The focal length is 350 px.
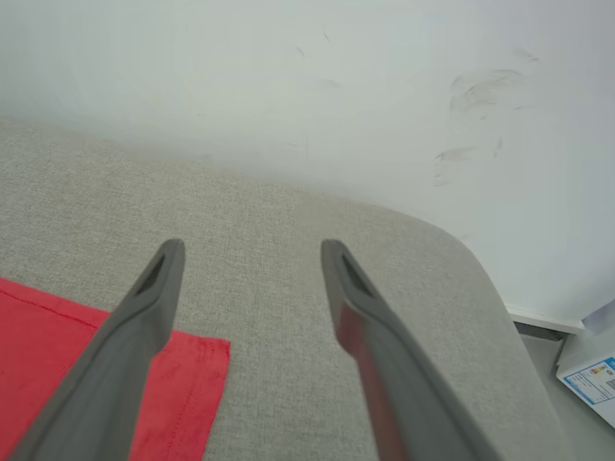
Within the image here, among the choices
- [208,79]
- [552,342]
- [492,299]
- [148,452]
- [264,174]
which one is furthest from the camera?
[552,342]

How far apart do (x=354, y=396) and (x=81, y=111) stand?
20.13 inches

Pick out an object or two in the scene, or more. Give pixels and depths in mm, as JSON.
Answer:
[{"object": "label", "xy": [606, 381], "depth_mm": 791}, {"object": "white wall", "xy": [251, 64], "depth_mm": 438}]

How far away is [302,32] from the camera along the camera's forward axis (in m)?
0.419

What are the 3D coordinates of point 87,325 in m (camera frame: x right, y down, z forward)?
(-0.133, 0.058, 0.191)

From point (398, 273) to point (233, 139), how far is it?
12.21 inches

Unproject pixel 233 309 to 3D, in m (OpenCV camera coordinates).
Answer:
(-0.053, 0.056, 0.241)

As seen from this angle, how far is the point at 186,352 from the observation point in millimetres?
205

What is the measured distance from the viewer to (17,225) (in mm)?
221

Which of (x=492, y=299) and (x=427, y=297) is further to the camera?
(x=492, y=299)

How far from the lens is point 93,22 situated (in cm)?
38.7

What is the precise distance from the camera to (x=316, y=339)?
9.94 inches

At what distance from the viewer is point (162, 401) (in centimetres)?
18.3

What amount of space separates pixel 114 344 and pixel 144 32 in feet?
1.509

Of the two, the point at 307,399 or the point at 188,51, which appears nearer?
the point at 307,399

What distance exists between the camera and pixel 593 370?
804 mm

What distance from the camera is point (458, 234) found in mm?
653

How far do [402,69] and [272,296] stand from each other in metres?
0.348
